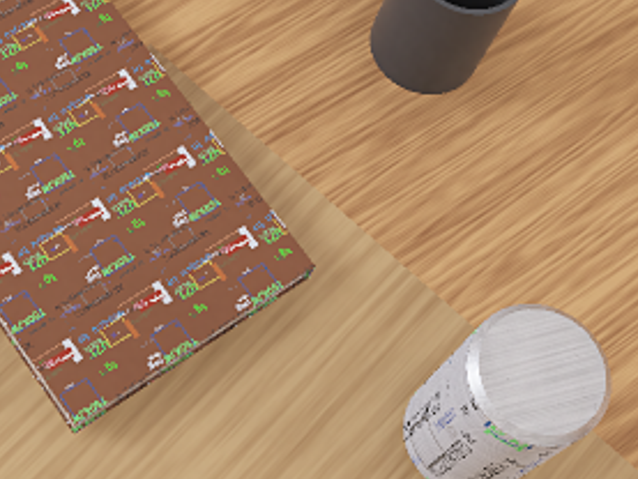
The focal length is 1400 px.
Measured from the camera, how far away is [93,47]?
2.530 feet

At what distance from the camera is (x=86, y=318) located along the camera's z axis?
2.340 feet

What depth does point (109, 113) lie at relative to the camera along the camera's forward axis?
0.76 meters

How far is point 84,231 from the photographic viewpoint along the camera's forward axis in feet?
2.40

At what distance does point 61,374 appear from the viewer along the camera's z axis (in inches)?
27.57

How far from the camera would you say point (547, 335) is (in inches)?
25.47

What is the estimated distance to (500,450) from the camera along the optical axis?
2.130ft

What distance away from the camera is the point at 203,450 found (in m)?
0.72

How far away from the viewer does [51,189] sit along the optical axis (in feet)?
2.41
